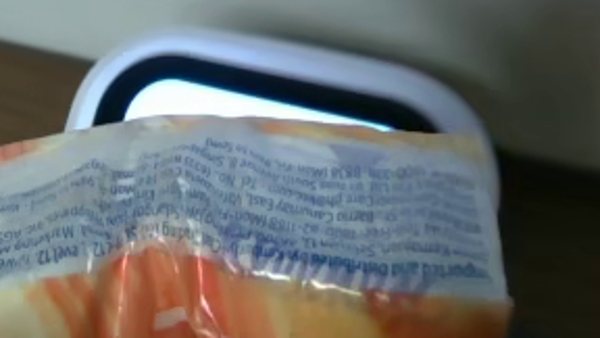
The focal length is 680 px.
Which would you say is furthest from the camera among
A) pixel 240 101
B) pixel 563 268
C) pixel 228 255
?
pixel 563 268

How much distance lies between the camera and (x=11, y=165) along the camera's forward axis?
0.262 feet

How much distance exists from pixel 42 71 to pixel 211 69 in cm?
12.8

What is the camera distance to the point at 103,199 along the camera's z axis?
7.3 centimetres

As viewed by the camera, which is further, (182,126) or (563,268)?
(563,268)

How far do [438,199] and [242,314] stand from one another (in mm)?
25

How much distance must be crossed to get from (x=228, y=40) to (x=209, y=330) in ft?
0.308

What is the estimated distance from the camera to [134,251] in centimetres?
6.7

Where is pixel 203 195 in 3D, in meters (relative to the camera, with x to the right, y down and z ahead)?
(-0.011, 0.003, 0.073)

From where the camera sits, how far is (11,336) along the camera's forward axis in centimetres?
6.6

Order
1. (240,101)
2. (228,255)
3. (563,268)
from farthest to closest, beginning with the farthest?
(563,268) > (240,101) > (228,255)

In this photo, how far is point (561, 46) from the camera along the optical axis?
17.3 centimetres

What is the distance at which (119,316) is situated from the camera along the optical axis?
68 mm

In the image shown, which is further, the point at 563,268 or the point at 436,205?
the point at 563,268

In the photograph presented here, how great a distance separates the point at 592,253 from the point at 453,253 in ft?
0.543

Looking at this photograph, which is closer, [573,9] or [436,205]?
[436,205]

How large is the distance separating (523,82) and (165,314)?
0.145m

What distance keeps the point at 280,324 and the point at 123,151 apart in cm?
2.7

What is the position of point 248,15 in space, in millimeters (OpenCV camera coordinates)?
(-14, -42, 185)

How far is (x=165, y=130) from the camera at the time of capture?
0.081 m

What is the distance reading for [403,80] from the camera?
14.9cm

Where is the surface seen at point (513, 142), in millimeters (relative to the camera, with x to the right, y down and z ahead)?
(63, -8, 216)

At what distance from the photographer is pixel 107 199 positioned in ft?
0.239
